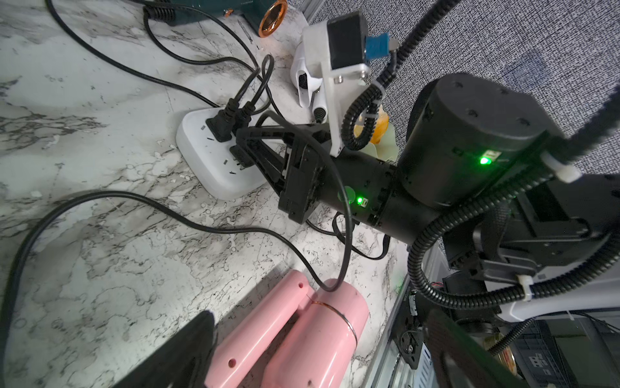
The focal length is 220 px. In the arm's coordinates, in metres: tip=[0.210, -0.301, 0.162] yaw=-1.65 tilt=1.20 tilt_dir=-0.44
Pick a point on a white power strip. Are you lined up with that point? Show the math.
White power strip: pixel (229, 181)
Going straight down, the gripper lands at: (200, 336)
Offset right in the image: about -0.017 m, after correcting for the viewing angle (in raw pixels, the point is right of the landing spot)
Offset up in the image: about 0.130 m
Image right, in the arm's axes = (cos(yaw), sin(yaw)) = (cos(-1.65), sin(-1.65)) = (-0.079, -0.997)
Image up, in the arm's axes = (-sin(yaw), cos(yaw)) = (0.997, -0.079)
Move = offset right * image right + offset up * image up = -0.017 * (-0.079, -0.997) + 0.130 * (0.997, -0.079) = (0.131, 0.007) m
Target = tip + move = (0.210, -0.301) + (0.131, 0.007) = (0.341, -0.294) m
Distance to move = sqrt(0.131^2 + 0.007^2) = 0.131 m
Lined up (within 0.02 m)? 0.131 >= 0.02, so no
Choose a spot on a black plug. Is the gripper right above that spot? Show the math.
Black plug: pixel (220, 124)
Going straight down, the gripper lands at: (200, 336)
Offset right in the image: about -0.045 m, after correcting for the viewing angle (in raw pixels, the point is right of the landing spot)
Offset up in the image: about 0.179 m
Image right, in the arm's axes = (cos(yaw), sin(yaw)) = (cos(-1.65), sin(-1.65)) = (-0.079, -0.997)
Image up, in the arm's axes = (-sin(yaw), cos(yaw)) = (0.997, -0.079)
Move = offset right * image right + offset up * image up = -0.045 * (-0.079, -0.997) + 0.179 * (0.997, -0.079) = (0.182, 0.031) m
Target = tip + move = (0.210, -0.301) + (0.182, 0.031) = (0.392, -0.270) m
Distance to move = sqrt(0.182^2 + 0.031^2) = 0.185 m
Lined up (within 0.02 m)? 0.185 >= 0.02, so no
